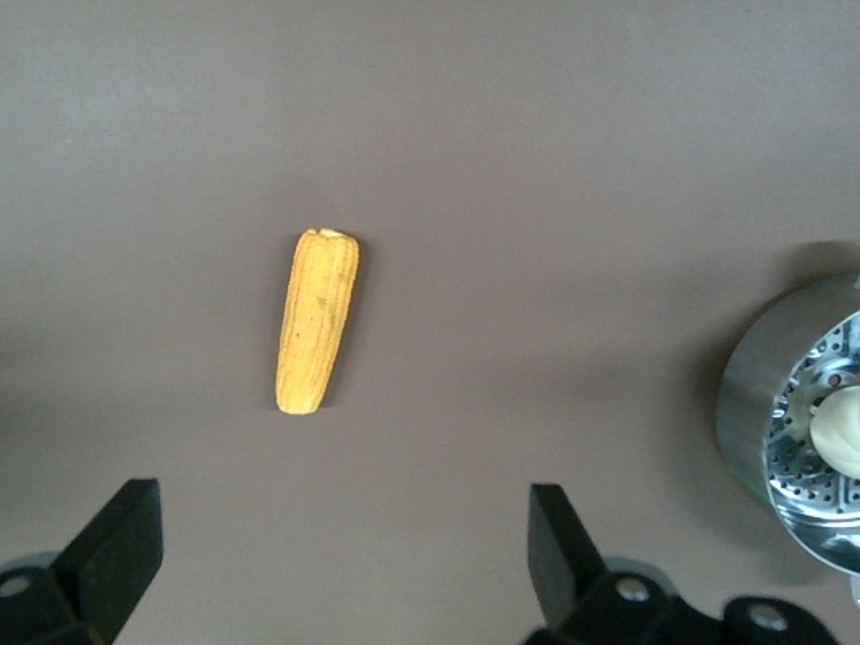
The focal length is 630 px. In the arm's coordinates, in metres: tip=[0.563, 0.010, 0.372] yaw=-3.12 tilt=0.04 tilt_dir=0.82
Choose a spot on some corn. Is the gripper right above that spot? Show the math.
Corn: at (325, 267)
Going straight down, the gripper lands at: (386, 278)
Offset right in the image ~ -0.047 m
Offset up in the image ~ 0.016 m
Image right, in the arm's axes = (cos(yaw), sin(yaw)) = (cos(-3.12), sin(-3.12)) = (-1.000, -0.022)
Image up, in the arm's axes = (-sin(yaw), cos(yaw)) = (0.022, -1.000)
Move = offset right * image right + offset up * image up = -0.047 * (-1.000, -0.022) + 0.016 * (0.022, -1.000) = (0.047, -0.015) m
Target = tip + move = (0.563, 0.010) + (0.047, -0.015) = (0.610, -0.005) m
Distance to move = sqrt(0.047**2 + (-0.015)**2) = 0.049 m
Lined up (within 0.02 m)? 0.049 >= 0.02, so no
